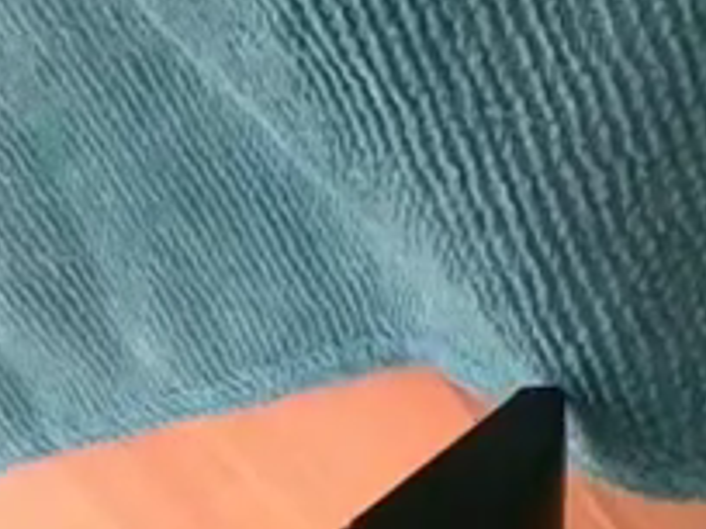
Question: Give me the range from the camera to point column 257, row 378. Report lengths in centimeters.
Answer: About 17.0 centimeters.

Question: Judging from the image, how far is point column 115, row 115 from point column 25, row 133, in centimeters?
Answer: About 1.6 centimeters.

Question: Estimate how far from the lens point column 25, row 133 is. Report lengths in centimeters.
Answer: About 16.7 centimeters.

Question: i need the depth for point column 119, row 375
Report lengths in centimeters.
Answer: About 18.3 centimeters.

